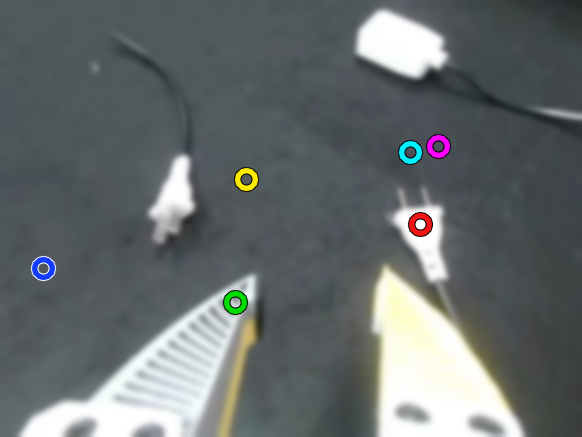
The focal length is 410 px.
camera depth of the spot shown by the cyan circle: 24 centimeters
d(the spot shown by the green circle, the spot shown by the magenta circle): 18 centimeters
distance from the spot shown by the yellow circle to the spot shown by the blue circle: 11 centimeters
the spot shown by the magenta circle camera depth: 24 centimeters
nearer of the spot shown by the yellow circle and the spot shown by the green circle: the spot shown by the green circle
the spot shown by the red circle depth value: 21 centimeters
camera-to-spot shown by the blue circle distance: 21 centimeters
